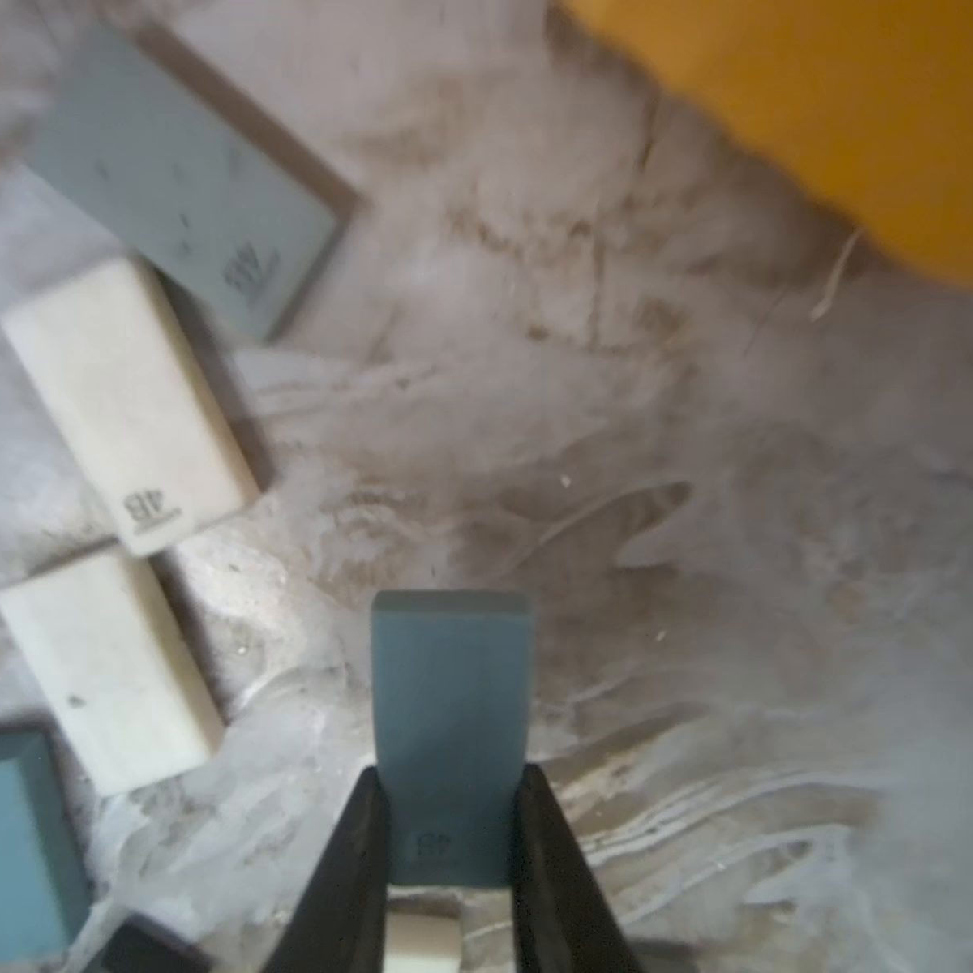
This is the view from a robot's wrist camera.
After rotating the image 360 degrees, is the white eraser at (98, 339) on the right or left of the blue-grey eraser at (449, 640)?
(A) right
(B) left
-> (B)
Knock the blue-grey eraser at (449, 640) into the white eraser at (98, 339): which way does the white eraser at (98, 339) go on camera, right or left?
(A) left
(B) right
-> (A)
If objects in the photo were listed from top to bottom, which of the white eraser at (98, 339) or the blue-grey eraser at (449, 640) would come earlier?
(A) the blue-grey eraser
(B) the white eraser
-> (B)
